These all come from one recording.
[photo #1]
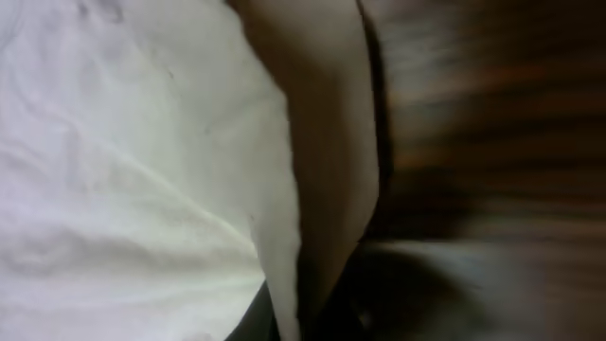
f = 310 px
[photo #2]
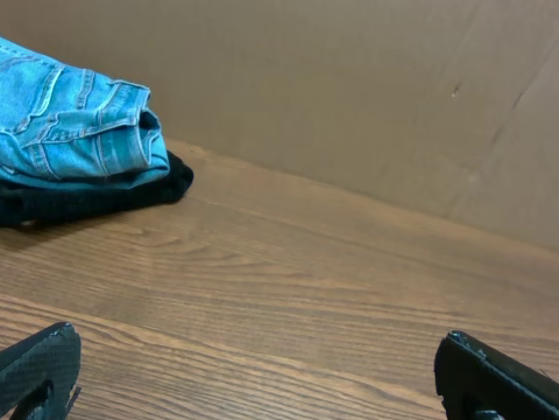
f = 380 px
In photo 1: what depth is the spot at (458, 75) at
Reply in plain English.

Roughly 2.7 inches.

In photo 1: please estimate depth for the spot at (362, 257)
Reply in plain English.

Roughly 4.0 inches from the viewpoint.

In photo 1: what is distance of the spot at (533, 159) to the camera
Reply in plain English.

Close to 2.7 inches.

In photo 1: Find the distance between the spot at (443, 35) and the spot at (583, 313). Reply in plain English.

The distance is about 3.1 inches.

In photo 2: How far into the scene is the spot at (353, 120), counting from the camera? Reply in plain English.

The spot at (353, 120) sits about 23.2 inches away.

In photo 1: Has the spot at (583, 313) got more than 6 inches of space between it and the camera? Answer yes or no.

no

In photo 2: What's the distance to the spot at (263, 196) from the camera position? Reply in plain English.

The depth is 20.9 inches.

